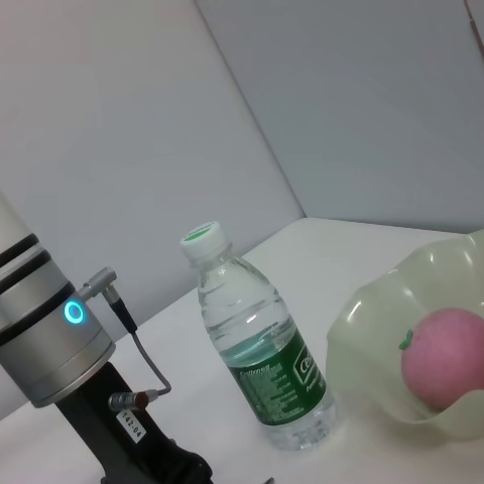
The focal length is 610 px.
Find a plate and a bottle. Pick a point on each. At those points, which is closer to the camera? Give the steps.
Plate: at (371, 304), depth ≈ 50.4 cm
Bottle: at (260, 348), depth ≈ 42.5 cm
Depths: 42.5 < 50.4
Answer: bottle
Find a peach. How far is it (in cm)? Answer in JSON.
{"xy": [452, 355], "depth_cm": 39.0}
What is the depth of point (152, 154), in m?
0.85
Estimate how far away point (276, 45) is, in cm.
73.7
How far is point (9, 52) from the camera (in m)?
0.77
